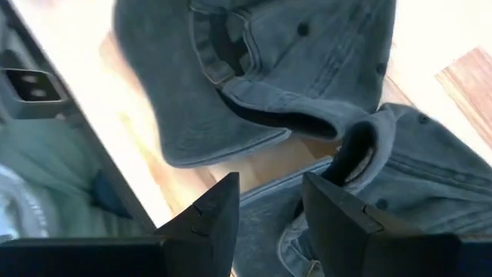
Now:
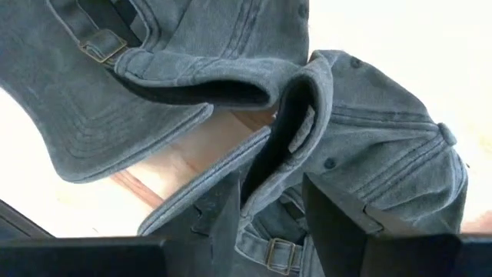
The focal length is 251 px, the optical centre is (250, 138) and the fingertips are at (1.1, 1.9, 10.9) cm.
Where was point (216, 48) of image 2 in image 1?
[301, 87]
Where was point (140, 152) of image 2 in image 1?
[228, 154]
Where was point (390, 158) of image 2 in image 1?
[445, 215]
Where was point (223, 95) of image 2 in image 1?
[299, 125]
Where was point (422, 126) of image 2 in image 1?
[488, 192]
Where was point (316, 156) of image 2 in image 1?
[369, 193]
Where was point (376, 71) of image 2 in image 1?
[444, 131]
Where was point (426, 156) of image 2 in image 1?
[488, 223]
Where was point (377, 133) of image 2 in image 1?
[435, 187]
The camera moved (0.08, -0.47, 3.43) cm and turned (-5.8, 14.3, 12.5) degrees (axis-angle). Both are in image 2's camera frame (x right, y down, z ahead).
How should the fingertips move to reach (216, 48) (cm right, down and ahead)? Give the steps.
In image 1: (301, 87)
Lens distortion: small
With the camera's turn undone = (301, 87) rotated by (5.8, -14.3, -12.5) degrees = (223, 58)
Shift in y = 58 - 48 = 10 px
Pixels from centre = 58 - 138 = -80 px
Depth = (focal length · move down - pixels from centre · move ahead) / shift = (251 · (-0.47) - (-80) · 3.43) / 10 = (-117.97 - (-274.4)) / 10 = 156.43 / 10 = 15.6 cm
Right of the camera = (x - centre x) · depth / focal length = (216 - 250) · 15.6 / 251 = -2.1 cm
Down from the camera = (y - centre y) · depth / focal length = (48 - 138) · 15.6 / 251 = -5.6 cm
Offset = (right, down, depth) - fingertips = (-2.1, -5.6, 15.6) - (1.1, 1.9, 10.9) = (-3.2, -7.5, 4.7) cm
Between the fingers? no
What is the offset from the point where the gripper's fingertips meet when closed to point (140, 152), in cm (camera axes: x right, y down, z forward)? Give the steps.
In image 1: (228, 154)
Lens distortion: small
With the camera's turn undone = (228, 154) rotated by (5.8, -14.3, -12.5) degrees = (164, 141)
Shift in x = 164 - 140 = 24 px
Pixels from centre = 164 - 250 = -86 px
Depth = (focal length · move right - pixels from centre · move ahead) / shift = (251 · 0.08 - (-86) · 3.43) / 24 = (20.08 - (-294.98)) / 24 = 315.06 / 24 = 13.1 cm
Right of the camera = (x - centre x) · depth / focal length = (140 - 250) · 13.1 / 251 = -5.7 cm
Down from the camera = (y - centre y) · depth / focal length = (152 - 138) · 13.1 / 251 = 0.7 cm
Offset = (right, down, depth) - fingertips = (-5.7, 0.7, 13.1) - (1.1, 1.9, 10.9) = (-6.8, -1.2, 2.2) cm
Between the fingers? no
